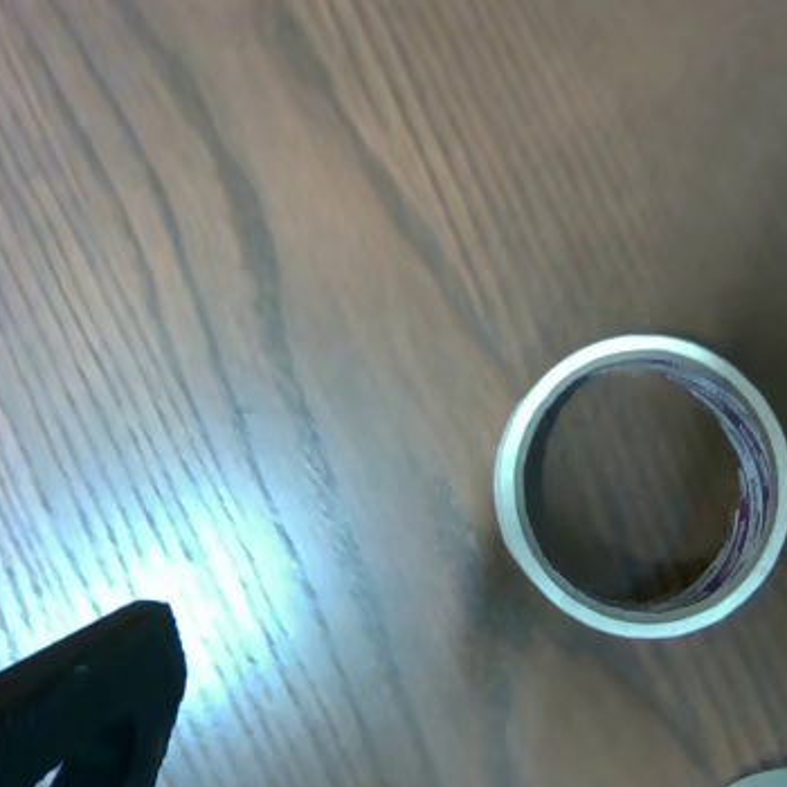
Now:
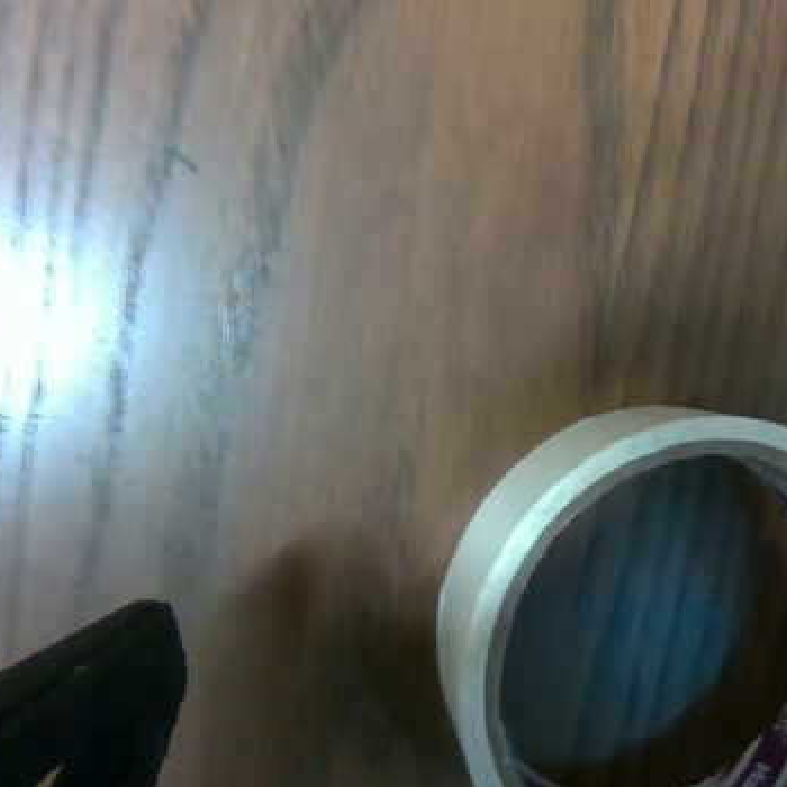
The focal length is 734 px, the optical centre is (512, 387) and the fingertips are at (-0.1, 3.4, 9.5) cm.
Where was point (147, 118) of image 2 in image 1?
[217, 400]
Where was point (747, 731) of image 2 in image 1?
[725, 509]
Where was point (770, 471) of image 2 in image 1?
[622, 366]
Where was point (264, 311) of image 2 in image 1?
[326, 453]
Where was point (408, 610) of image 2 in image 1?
[490, 554]
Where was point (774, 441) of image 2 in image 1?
[602, 352]
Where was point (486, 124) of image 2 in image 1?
[372, 294]
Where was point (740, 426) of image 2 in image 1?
[580, 355]
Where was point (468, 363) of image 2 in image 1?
[439, 412]
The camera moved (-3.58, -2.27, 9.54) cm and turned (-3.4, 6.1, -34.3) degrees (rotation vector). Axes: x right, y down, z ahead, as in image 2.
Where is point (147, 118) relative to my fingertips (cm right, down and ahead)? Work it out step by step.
Same point in image 1: (217, 400)
Lens distortion: small
With the camera's turn undone = (217, 400) rotated by (3.4, -6.1, 34.3) degrees = (184, 157)
Disparity in y = 157 − 118 = 39 px
Pixels from centre = 157 − 387 = -230 px
Depth = (focal length × move down − pixels from centre × move ahead) / disparity = (734 × (-2.27) − (-230) × 9.54) / 39 = (-1666.18 − (-2194.2)) / 39 = 528.02 / 39 = 13.5 cm
Right of the camera = (x − centre x) × depth / focal length = (147 − 512) × 13.5 / 734 = -6.7 cm
Down from the camera = (y − centre y) × depth / focal length = (118 − 387) × 13.5 / 734 = -4.9 cm
From the fingertips = (right, down, depth) − fingertips = (-6.7, -4.9, 13.5) − (-0.1, 3.4, 9.5) = (-6.6, -8.3, 4.0) cm
If I closed now, would that point be between the fingertips? no
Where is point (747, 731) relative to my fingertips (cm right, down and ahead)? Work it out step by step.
Same point in image 1: (725, 509)
Lens distortion: small
With the camera's turn undone = (725, 509) rotated by (3.4, -6.1, 34.3) degrees = (556, 538)
Disparity in y = 538 − 731 = -193 px
Pixels from centre = 538 − 387 = 151 px
Depth = (focal length × move down − pixels from centre × move ahead) / disparity = (734 × (-2.27) − 151 × 9.54) / (-193) = (-1666.18 − 1440.54) / (-193) = -3106.72 / (-193) = 16.1 cm
Right of the camera = (x − centre x) × depth / focal length = (747 − 512) × 16.1 / 734 = 5.2 cm
Down from the camera = (y − centre y) × depth / focal length = (731 − 387) × 16.1 / 734 = 7.5 cm
From the fingertips = (right, down, depth) − fingertips = (5.2, 7.5, 16.1) − (-0.1, 3.4, 9.5) = (5.3, 4.1, 6.6) cm
If I closed now, would that point be between the fingertips? no
